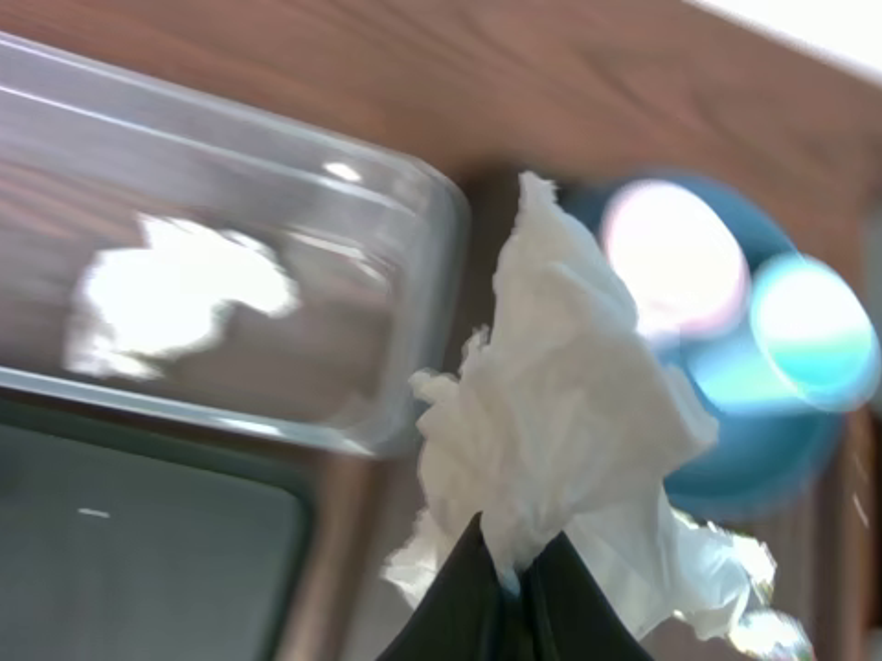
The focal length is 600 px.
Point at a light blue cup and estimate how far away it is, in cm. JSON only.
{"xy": [791, 364], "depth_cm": 33.6}
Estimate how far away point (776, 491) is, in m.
0.329
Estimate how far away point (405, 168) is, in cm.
27.1
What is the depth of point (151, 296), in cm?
31.1
